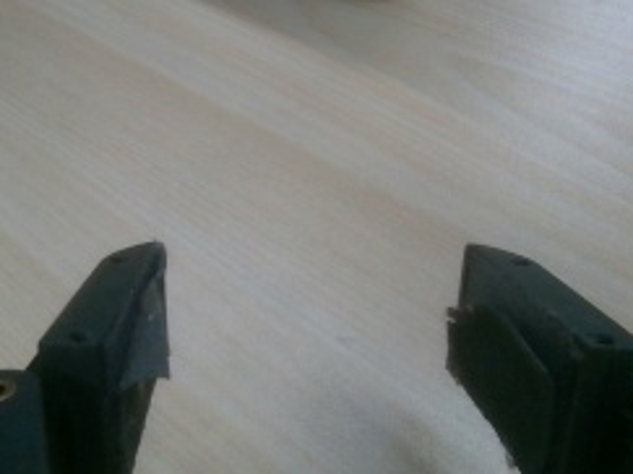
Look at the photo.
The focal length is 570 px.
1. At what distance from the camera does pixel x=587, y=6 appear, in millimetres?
Roughly 226 millimetres.
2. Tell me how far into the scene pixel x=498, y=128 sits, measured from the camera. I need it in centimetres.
19.1 centimetres or so.
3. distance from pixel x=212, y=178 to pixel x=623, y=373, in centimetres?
Roughly 13.4 centimetres.
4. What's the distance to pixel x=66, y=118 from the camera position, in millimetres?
Estimated at 197 millimetres.
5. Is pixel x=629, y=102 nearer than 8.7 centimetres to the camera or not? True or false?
false
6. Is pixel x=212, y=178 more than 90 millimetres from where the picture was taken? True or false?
true
